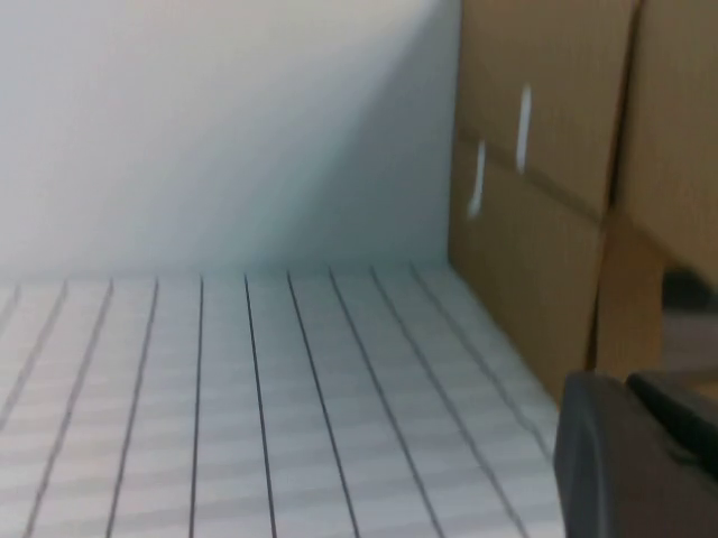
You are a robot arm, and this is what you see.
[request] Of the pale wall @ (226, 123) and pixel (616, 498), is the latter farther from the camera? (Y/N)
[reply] N.
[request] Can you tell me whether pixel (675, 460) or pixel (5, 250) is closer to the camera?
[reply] Pixel (675, 460).
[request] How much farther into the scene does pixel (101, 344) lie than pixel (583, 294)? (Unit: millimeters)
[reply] About 177 millimeters.
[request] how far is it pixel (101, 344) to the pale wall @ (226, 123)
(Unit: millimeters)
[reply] About 255 millimeters.
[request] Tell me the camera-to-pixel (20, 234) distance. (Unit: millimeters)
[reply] About 735 millimeters.
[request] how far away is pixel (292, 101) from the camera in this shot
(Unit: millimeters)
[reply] About 711 millimeters.
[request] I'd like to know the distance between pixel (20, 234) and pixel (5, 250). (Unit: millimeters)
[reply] About 26 millimeters.
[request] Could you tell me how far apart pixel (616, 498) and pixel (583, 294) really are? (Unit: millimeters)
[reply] About 402 millimeters.
